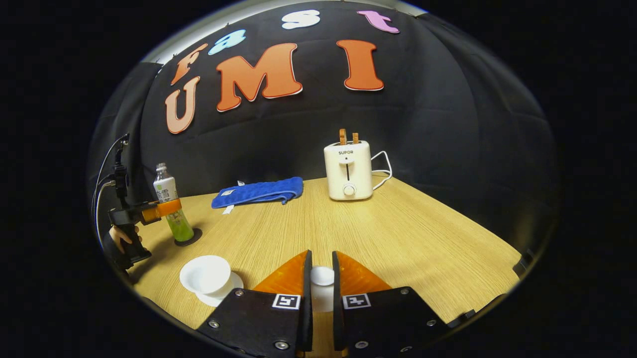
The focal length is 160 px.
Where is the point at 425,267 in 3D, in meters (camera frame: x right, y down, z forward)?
(0.144, 0.130, 0.153)

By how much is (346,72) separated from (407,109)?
0.310 metres

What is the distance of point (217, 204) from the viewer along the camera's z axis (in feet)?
1.640

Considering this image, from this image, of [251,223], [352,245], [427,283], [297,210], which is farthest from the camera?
[297,210]

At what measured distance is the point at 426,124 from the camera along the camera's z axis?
49.8cm

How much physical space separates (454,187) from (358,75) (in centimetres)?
63.4

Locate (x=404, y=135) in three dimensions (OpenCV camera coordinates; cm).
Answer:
(37.1, -23.6, 59.5)

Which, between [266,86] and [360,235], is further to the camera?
[266,86]

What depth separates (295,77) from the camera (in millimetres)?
492

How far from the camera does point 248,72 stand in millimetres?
461

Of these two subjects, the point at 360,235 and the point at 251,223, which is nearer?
the point at 360,235

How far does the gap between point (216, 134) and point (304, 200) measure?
0.521m

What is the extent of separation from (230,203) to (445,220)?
62.8cm

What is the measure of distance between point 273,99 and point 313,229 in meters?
0.551

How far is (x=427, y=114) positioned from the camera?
0.477 metres

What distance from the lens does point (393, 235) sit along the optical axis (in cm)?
24.3

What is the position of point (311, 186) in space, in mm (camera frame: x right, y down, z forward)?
(-30, 15, 606)

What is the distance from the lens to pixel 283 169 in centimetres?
66.1

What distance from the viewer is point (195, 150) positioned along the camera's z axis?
586mm

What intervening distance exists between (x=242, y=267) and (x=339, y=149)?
0.362 m

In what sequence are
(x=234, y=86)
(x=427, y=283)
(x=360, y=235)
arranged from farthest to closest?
(x=234, y=86), (x=360, y=235), (x=427, y=283)

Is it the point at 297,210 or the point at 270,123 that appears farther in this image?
the point at 270,123

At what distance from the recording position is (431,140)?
1.644 ft
